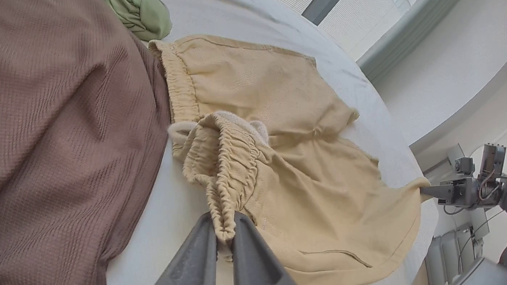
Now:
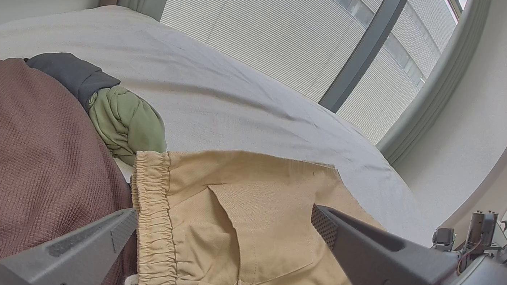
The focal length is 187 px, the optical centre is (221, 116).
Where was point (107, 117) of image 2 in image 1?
[119, 1]
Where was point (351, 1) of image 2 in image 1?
out of view
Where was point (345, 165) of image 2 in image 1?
[324, 64]
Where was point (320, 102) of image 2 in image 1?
[303, 14]
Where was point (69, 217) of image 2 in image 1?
[114, 54]
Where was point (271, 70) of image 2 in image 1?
out of view
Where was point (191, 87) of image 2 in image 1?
out of view
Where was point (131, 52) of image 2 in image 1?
out of view
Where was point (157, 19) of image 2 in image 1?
out of view
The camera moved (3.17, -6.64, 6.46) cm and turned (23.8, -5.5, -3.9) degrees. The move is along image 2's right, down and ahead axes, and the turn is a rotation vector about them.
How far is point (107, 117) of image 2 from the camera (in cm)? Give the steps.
Same point in image 1: (119, 1)
Lens distortion: too large to triangulate
Estimated depth ≈ 21.1 cm
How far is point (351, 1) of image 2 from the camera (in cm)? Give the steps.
Same point in image 1: out of view, so can't triangulate
Estimated depth ≈ 101.2 cm
